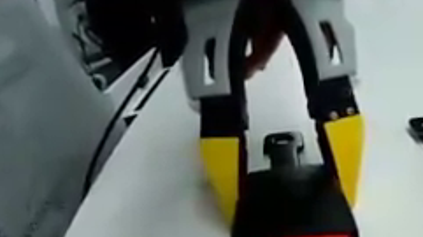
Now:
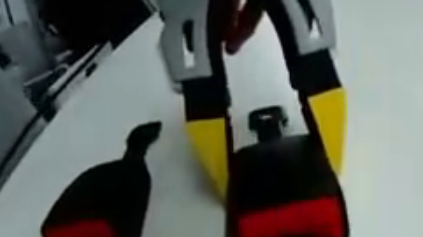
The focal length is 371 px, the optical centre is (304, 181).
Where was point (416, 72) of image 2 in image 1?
out of view
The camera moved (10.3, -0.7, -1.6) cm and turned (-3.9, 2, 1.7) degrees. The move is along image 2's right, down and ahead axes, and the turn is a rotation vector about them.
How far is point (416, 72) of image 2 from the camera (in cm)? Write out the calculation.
In image 1: out of view, so can't triangulate
Depth ≈ 31.7 cm
